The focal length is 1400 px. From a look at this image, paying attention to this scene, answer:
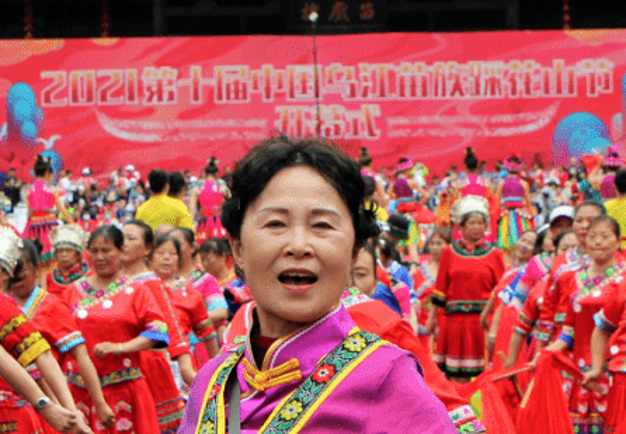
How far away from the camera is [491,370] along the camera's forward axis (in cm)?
887

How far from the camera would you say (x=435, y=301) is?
10.4m

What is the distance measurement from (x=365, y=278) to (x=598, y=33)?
2345 centimetres

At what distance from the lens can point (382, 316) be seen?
4.60 m

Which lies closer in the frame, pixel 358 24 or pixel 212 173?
pixel 212 173

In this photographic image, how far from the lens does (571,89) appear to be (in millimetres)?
27387

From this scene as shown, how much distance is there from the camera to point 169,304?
739cm

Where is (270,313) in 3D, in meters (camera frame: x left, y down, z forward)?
(0.07, 0.16, 2.33)

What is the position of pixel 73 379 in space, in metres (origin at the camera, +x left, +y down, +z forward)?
(1.30, 0.89, 7.54)

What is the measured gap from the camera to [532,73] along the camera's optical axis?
89.9 feet

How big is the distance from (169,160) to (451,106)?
18.3ft

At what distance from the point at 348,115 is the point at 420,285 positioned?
15.3m

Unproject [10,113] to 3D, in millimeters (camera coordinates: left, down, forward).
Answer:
(5852, -2007, 27025)

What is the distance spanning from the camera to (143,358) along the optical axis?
7.70m

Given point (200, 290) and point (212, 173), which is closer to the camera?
point (200, 290)

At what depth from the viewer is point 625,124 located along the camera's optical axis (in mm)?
27374

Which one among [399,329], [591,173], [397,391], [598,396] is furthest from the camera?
[591,173]

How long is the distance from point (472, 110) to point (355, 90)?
89.9 inches

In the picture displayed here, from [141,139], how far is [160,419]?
64.7ft

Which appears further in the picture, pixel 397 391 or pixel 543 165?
pixel 543 165

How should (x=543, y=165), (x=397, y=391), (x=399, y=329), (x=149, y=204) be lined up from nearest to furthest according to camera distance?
(x=397, y=391) < (x=399, y=329) < (x=149, y=204) < (x=543, y=165)

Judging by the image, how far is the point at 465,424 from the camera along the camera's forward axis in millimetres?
4106

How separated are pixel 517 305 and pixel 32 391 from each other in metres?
4.96
